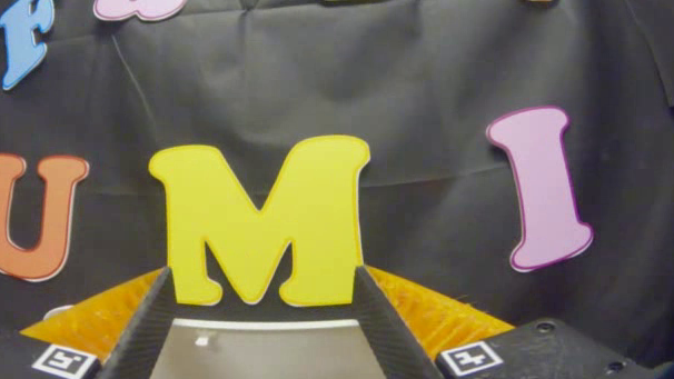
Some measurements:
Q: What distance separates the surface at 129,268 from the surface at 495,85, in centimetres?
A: Best guess: 71.9 centimetres.
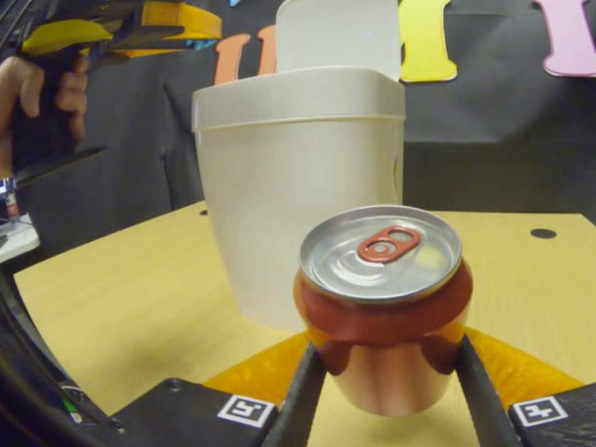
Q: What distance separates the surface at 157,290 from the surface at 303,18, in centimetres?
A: Best guess: 53.3 centimetres.
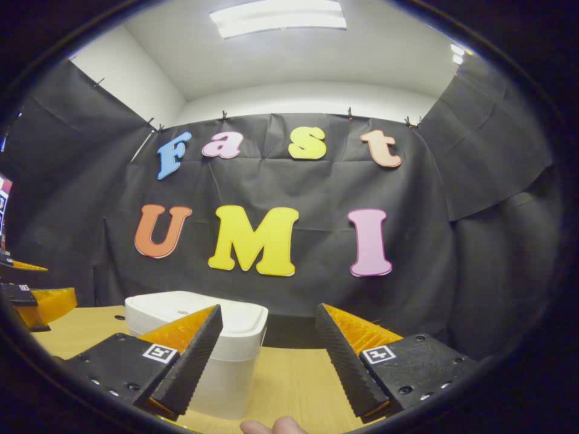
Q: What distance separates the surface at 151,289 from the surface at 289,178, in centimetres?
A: Best guess: 86.7 centimetres.
